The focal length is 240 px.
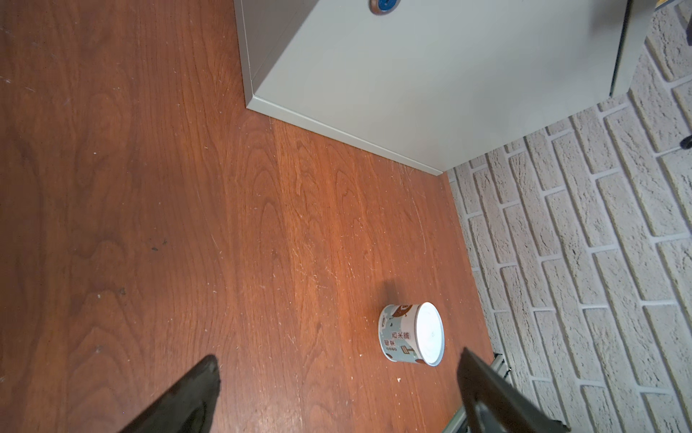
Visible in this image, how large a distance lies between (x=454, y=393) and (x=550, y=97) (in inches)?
19.99

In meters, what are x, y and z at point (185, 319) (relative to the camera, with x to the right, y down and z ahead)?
(-0.125, 0.071, 0.197)

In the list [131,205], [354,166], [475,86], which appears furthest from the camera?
[354,166]

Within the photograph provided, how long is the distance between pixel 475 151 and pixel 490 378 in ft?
1.898

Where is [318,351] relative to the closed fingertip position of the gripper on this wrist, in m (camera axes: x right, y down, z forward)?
(-0.024, 0.081, 0.181)

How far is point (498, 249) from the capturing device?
67.6cm

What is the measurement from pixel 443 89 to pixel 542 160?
1.537 feet

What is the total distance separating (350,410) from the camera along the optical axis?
0.286m

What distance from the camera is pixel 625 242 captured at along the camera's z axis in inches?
20.15

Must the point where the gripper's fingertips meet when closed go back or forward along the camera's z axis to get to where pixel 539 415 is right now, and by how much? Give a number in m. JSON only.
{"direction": "back", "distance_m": 0.030}

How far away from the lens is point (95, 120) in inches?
7.43

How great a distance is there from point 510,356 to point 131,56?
918 mm

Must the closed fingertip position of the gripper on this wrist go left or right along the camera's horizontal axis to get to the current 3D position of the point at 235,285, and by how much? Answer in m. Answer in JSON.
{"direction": "left", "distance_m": 0.098}

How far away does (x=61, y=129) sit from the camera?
0.572 ft

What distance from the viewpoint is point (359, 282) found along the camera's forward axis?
0.349m

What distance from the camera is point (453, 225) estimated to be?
0.660m

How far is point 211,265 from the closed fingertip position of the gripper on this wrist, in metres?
0.172

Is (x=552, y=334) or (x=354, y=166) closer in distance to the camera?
(x=354, y=166)

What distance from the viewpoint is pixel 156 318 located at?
185mm

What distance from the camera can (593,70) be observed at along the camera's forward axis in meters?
0.346

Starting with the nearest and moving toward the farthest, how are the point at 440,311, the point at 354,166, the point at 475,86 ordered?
1. the point at 475,86
2. the point at 354,166
3. the point at 440,311

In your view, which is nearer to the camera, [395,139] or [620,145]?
[395,139]

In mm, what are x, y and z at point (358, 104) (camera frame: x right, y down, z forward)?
(24, -151, 322)

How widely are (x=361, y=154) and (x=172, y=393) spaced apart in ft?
1.339

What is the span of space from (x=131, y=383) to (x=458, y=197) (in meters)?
0.801

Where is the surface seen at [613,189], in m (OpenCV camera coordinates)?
(0.590, -0.073, 0.523)
